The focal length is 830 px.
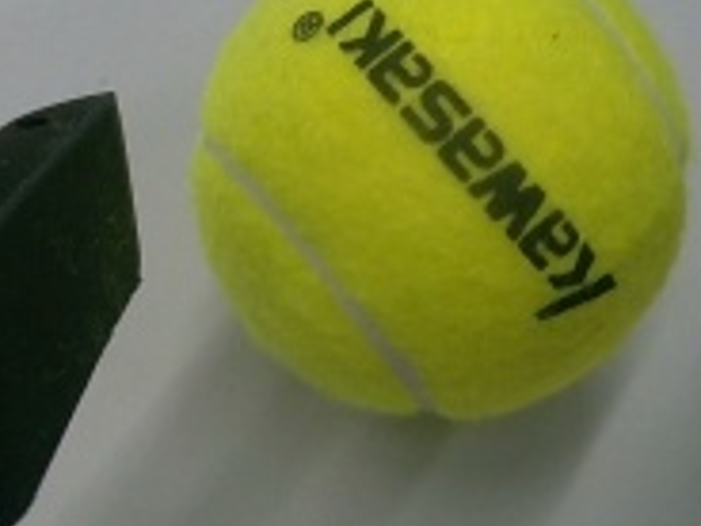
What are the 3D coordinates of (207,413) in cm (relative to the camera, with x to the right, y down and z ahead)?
(-2.2, 2.4, 13.4)

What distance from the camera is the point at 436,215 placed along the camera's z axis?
3.34 inches

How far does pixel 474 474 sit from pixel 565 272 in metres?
0.05

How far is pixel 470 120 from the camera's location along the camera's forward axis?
8.4cm

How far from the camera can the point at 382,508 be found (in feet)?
0.42

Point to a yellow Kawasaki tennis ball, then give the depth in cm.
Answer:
(443, 165), 8.4 cm

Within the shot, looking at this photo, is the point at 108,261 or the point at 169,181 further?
the point at 169,181

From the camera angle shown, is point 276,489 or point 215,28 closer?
point 276,489

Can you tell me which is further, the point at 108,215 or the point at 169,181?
the point at 169,181

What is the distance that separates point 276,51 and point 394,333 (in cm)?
3.4

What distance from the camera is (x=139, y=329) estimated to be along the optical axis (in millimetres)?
139

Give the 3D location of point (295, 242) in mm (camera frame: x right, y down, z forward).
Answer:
(-6, -2, 91)

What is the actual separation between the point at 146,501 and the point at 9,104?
7.7 cm

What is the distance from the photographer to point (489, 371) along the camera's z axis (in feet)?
0.31

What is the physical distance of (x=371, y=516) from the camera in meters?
0.13

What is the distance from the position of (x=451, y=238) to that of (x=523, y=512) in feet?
0.20

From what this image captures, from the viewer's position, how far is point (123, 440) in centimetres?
13.2

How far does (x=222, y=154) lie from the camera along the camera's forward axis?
0.10 metres
